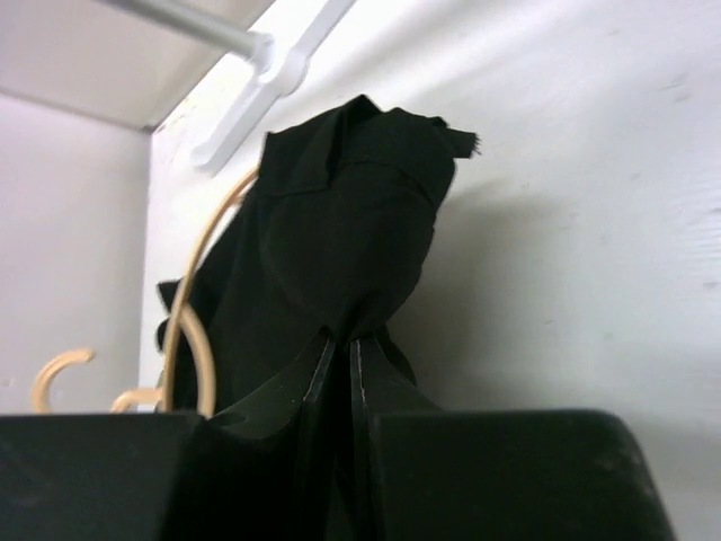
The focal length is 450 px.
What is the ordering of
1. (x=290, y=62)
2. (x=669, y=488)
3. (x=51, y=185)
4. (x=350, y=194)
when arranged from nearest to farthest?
(x=350, y=194), (x=669, y=488), (x=290, y=62), (x=51, y=185)

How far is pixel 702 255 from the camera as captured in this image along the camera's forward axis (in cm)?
17.5

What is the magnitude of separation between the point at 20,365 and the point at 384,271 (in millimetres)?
786

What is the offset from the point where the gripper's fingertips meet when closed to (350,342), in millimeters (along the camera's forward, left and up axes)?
(-26, -2, 0)

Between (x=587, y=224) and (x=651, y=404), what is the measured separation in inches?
3.27

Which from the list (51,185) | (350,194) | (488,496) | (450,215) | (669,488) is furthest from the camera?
(51,185)

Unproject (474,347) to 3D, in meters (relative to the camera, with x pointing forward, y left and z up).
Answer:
(0.251, -0.063, -0.042)

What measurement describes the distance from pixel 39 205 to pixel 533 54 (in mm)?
796

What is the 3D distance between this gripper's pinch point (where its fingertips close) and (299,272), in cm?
2.6

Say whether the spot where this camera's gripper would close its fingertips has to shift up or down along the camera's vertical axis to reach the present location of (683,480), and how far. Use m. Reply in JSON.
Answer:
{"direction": "down", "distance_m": 0.063}

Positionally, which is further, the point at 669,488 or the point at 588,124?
the point at 588,124

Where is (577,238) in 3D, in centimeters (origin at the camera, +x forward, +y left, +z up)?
(21.3, -10.3, 1.7)

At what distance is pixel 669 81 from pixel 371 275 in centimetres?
16.1

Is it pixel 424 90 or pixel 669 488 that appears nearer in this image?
pixel 669 488

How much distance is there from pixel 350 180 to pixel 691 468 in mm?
173

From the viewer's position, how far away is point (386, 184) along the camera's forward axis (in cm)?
14.7

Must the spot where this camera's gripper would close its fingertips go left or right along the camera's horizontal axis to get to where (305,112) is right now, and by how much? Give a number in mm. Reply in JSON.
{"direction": "left", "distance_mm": 46}

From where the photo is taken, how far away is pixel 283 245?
0.161 meters

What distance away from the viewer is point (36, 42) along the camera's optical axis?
58.0cm

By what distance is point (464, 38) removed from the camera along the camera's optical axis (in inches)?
10.73

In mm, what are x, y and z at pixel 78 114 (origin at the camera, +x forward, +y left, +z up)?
(775, 500, 280)

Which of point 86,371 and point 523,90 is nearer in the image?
point 523,90

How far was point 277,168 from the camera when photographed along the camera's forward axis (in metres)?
0.184

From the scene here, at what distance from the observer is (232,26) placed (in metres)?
0.377

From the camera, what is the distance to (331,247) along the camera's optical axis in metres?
0.146

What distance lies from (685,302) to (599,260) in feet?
0.124

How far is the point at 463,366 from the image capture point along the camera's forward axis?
256 mm
